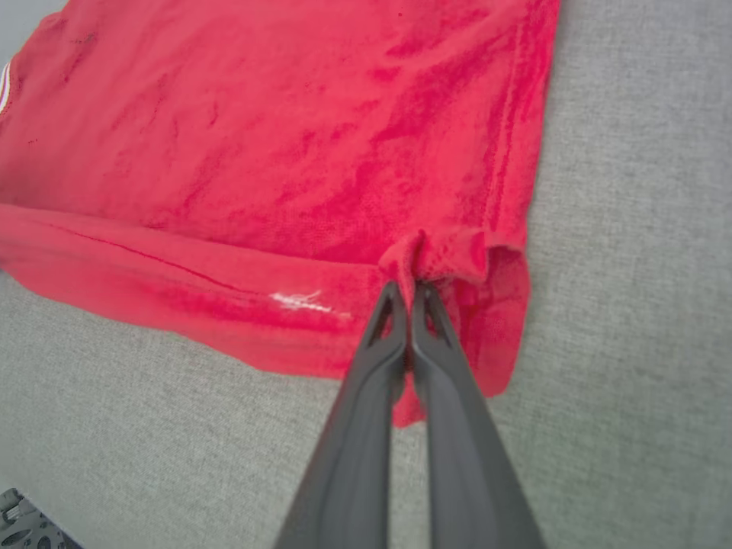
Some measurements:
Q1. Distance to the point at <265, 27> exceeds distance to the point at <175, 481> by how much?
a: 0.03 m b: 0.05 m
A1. b

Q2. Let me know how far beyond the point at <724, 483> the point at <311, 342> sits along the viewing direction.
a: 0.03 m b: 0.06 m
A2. b

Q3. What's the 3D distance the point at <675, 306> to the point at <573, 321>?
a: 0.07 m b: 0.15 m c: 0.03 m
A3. c

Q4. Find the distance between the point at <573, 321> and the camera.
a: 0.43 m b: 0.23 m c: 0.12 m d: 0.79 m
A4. c

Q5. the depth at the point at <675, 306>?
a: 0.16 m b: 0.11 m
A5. b

